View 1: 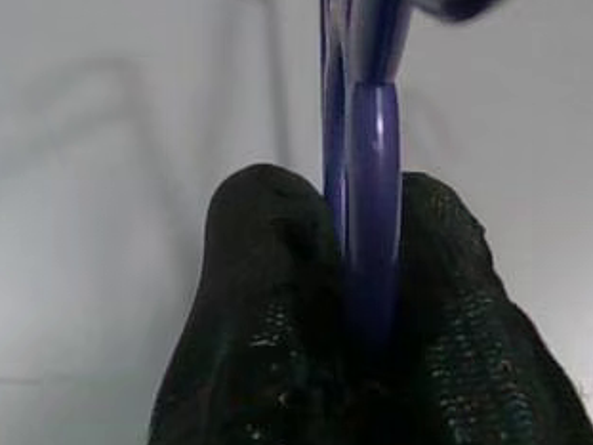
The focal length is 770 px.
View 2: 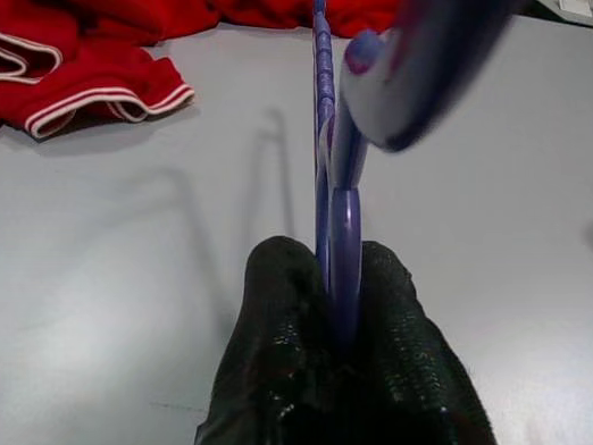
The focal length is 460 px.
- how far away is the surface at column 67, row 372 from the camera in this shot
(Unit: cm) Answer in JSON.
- {"answer_cm": 16.3}
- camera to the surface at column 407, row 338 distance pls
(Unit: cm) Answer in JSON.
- {"answer_cm": 6.4}
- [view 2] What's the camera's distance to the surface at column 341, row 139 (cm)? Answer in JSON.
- {"answer_cm": 6.7}
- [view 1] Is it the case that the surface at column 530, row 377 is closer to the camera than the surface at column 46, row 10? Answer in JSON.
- {"answer": true}
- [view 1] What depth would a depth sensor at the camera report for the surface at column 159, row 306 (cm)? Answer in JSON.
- {"answer_cm": 19.0}
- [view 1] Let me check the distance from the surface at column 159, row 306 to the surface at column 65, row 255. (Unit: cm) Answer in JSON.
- {"answer_cm": 2.8}
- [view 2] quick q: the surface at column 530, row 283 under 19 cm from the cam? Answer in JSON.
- {"answer": false}
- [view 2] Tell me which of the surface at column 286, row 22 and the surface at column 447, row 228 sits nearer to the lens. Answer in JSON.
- {"answer": "surface at column 447, row 228"}
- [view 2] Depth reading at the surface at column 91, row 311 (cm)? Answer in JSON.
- {"answer_cm": 18.3}
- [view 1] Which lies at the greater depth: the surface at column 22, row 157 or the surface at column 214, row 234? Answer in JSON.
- {"answer": "surface at column 22, row 157"}
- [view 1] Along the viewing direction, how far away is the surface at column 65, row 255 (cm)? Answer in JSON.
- {"answer_cm": 19.6}
